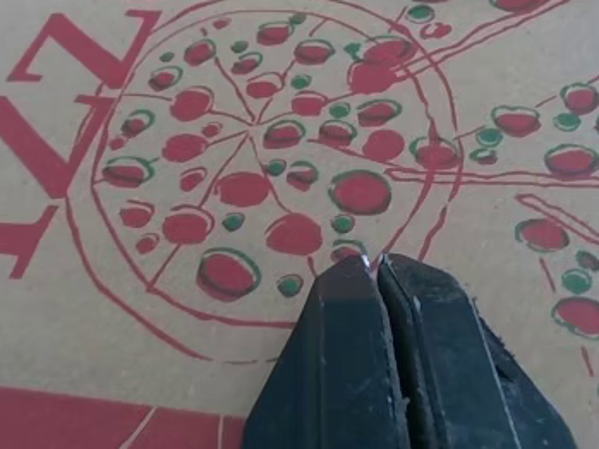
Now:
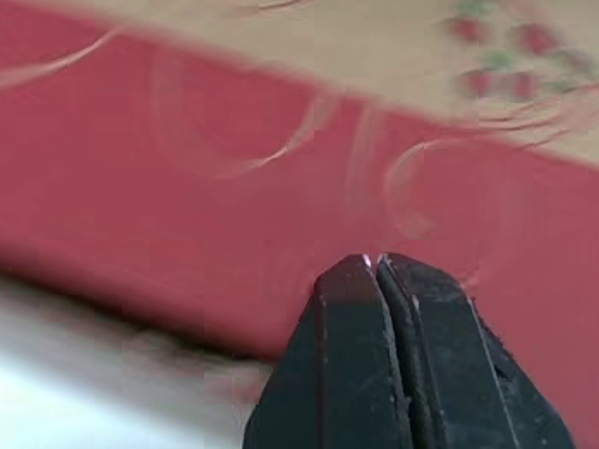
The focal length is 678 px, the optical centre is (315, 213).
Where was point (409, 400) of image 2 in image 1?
on the gripper
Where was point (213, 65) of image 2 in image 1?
hidden
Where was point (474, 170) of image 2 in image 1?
out of view
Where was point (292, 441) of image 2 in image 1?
on the gripper
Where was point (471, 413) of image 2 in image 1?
on the gripper
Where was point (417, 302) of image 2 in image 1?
on the gripper
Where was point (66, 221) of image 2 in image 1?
out of view
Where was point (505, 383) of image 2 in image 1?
on the gripper
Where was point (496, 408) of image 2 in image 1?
on the gripper
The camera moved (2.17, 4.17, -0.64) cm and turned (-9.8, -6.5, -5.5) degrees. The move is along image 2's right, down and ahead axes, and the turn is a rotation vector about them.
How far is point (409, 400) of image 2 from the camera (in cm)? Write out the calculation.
Same point in image 1: it moves with the camera, so can't triangulate
Depth ~ 6.5 cm
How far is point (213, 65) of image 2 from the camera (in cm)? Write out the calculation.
Same point in image 1: hidden, so can't triangulate
Depth ~ 12.0 cm
